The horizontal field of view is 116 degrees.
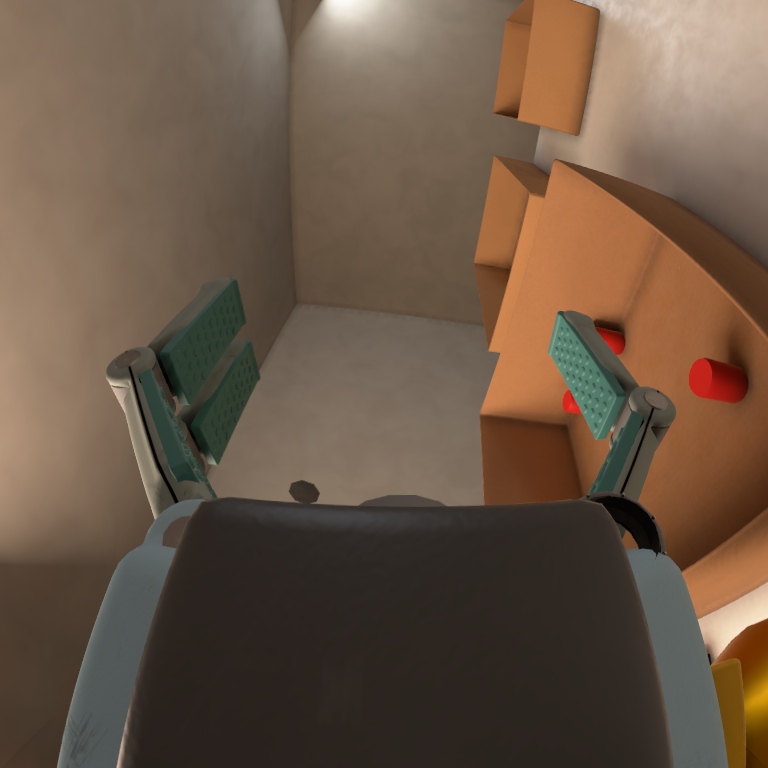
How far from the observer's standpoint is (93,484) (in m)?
1.457

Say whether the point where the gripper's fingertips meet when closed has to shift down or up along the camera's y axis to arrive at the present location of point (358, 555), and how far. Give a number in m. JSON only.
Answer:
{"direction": "down", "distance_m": 0.028}

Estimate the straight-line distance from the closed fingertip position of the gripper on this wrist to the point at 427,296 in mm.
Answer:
4380

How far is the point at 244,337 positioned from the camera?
10.560 ft

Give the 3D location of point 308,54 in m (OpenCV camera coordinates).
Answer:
(-0.720, -3.144, 2.595)

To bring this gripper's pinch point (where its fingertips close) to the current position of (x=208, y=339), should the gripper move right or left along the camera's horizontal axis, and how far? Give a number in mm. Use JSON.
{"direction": "left", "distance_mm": 59}

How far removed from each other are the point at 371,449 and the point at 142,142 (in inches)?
106.81

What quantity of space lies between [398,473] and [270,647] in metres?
3.006

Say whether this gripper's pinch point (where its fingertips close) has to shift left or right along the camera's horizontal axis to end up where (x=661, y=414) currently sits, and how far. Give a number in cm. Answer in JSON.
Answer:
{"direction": "right", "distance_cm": 6.7}

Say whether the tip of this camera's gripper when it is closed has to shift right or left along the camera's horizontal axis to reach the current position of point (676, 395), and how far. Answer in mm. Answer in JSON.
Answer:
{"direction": "right", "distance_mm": 414}

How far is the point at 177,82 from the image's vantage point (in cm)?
142.2

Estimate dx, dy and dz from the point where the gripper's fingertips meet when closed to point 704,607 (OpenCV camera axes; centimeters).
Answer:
(31.1, 23.9, 9.9)

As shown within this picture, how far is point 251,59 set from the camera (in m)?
2.039

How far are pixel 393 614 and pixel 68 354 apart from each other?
185.3 cm

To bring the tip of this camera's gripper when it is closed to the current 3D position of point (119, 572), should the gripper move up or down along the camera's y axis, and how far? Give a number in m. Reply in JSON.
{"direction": "down", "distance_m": 0.043}

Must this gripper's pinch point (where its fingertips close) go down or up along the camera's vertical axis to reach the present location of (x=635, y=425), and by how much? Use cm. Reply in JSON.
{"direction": "down", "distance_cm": 2.8}

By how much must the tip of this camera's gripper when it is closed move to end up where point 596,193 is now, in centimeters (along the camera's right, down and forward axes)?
(31.9, -27.3, 33.2)

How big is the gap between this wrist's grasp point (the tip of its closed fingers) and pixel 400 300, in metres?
4.430

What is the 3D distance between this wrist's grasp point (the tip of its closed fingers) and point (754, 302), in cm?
22.3

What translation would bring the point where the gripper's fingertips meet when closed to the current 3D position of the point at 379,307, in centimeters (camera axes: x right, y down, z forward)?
(-6.1, -91.5, 442.0)
